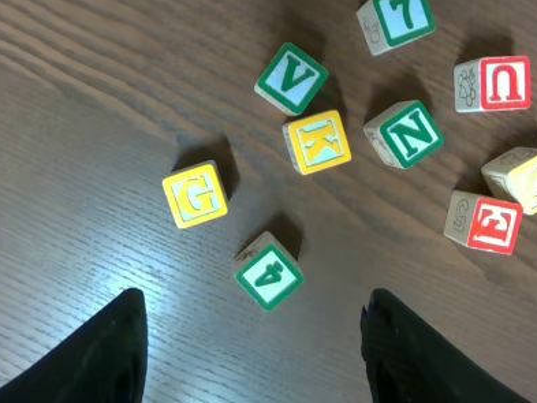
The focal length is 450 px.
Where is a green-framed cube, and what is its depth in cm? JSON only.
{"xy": [293, 79], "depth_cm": 24.6}
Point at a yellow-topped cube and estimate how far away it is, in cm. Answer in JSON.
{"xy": [191, 186], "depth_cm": 24.8}
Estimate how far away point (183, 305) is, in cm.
28.3
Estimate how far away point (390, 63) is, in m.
0.279
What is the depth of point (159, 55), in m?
0.272
